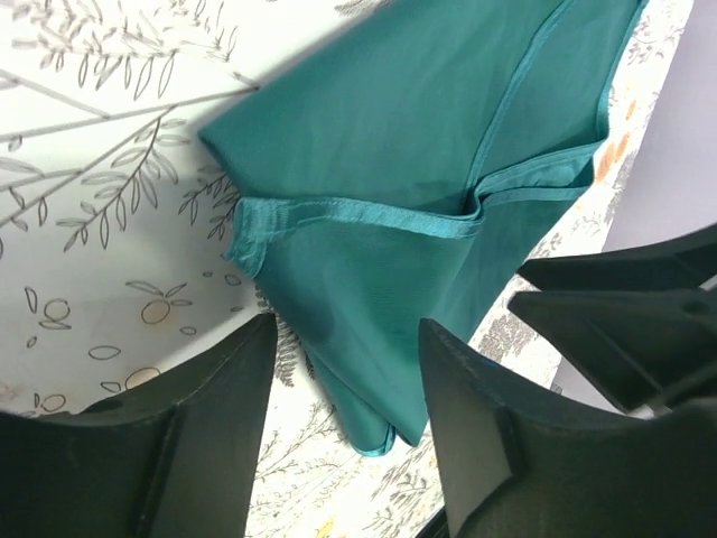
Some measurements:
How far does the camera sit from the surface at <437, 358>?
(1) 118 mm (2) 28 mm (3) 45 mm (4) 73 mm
1
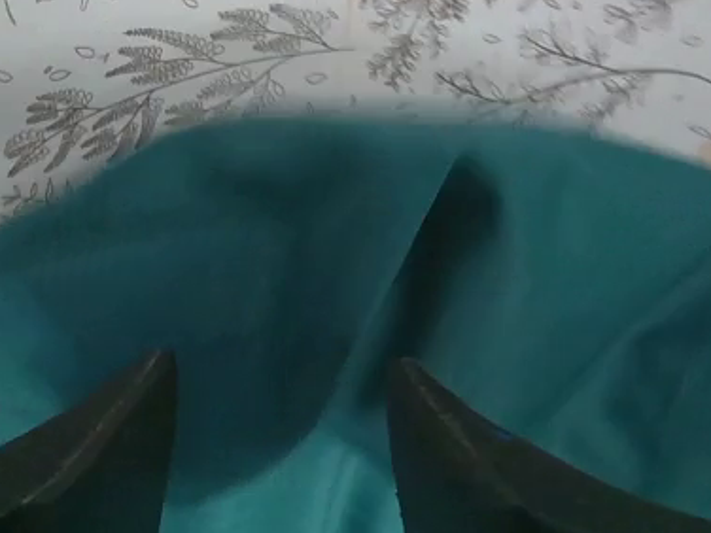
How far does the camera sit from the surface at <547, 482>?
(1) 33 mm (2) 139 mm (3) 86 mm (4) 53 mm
3
